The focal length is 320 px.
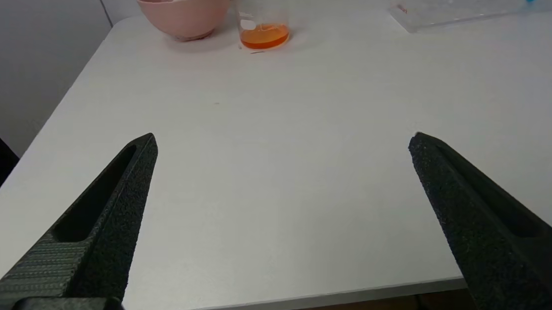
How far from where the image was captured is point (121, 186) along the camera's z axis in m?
0.09

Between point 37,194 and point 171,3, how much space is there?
0.30m

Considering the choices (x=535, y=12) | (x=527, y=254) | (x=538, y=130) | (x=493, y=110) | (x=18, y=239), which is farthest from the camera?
(x=535, y=12)

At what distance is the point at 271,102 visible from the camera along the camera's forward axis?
1.196 ft

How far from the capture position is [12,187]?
310 mm

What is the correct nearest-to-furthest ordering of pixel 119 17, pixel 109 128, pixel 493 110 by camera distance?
pixel 493 110
pixel 109 128
pixel 119 17

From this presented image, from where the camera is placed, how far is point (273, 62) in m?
0.43

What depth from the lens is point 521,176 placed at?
0.26 m

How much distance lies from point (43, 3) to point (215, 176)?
23.47 inches

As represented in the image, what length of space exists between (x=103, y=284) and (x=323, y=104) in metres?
0.30

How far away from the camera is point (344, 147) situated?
0.991 ft

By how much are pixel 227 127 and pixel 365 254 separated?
7.50 inches

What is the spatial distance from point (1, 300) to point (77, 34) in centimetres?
75.0

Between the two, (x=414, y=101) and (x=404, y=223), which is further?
(x=414, y=101)

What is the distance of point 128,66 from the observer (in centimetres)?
46.8

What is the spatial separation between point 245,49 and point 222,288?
0.34 metres

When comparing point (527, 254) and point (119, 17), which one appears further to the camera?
point (119, 17)

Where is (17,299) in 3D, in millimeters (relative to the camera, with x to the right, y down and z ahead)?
(-50, 28, 59)

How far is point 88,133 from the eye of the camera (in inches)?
14.21

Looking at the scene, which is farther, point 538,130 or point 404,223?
point 538,130

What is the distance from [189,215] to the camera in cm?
26.5

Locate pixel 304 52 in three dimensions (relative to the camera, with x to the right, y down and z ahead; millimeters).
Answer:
(38, -138, 434)

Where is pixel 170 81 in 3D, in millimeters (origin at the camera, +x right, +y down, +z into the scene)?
(-141, -98, 421)
